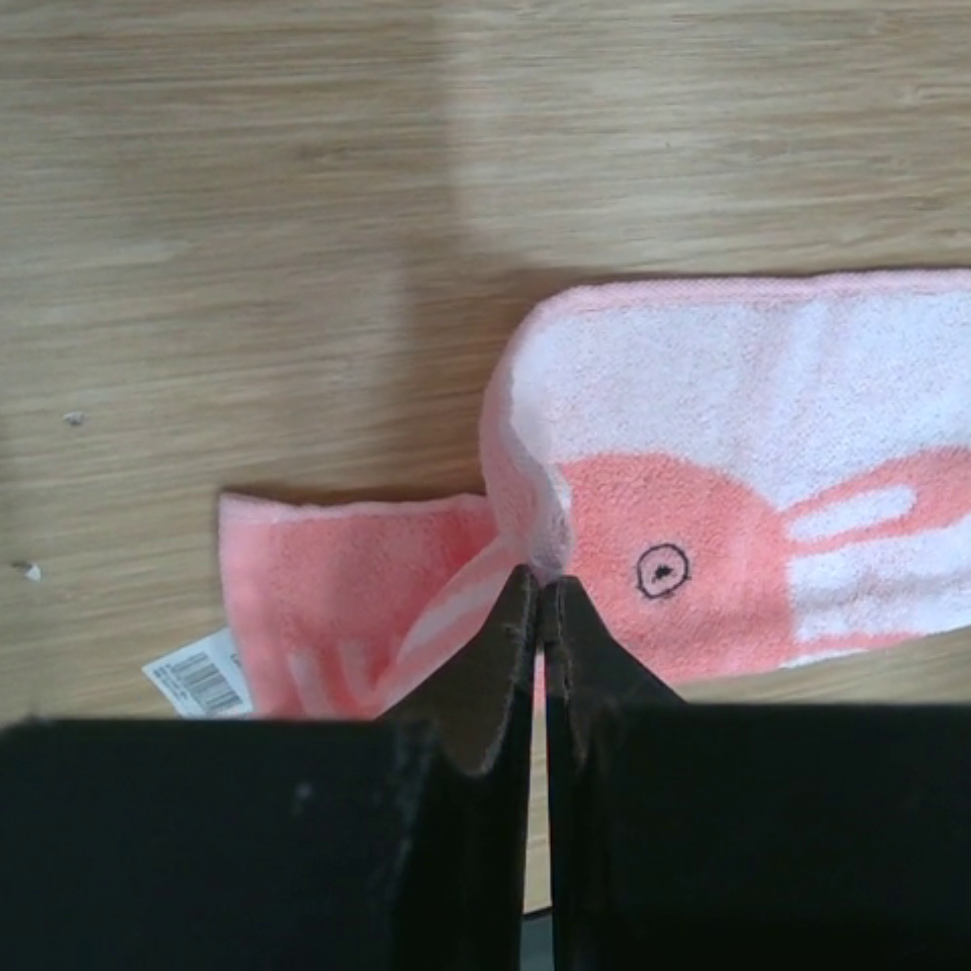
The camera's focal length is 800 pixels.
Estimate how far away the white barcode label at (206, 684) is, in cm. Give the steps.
Actual size ≈ 2.6 cm
Opposite edges: (169, 700), (242, 669)
Size in pixels = √((242 − 169)² + (700 − 669)²) = 79 px
Depth = focal length × actual size ÷ size in pixels = 800 × 2.6 ÷ 79 = 26.3 cm
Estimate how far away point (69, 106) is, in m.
0.16
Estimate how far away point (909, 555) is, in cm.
30.2
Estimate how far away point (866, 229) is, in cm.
22.3
